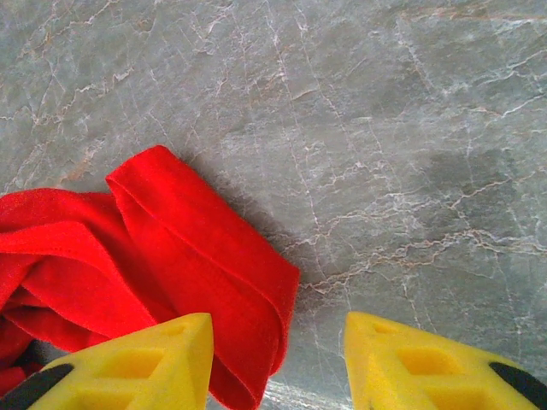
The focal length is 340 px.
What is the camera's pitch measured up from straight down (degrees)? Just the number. 28
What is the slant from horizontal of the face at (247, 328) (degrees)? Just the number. 46
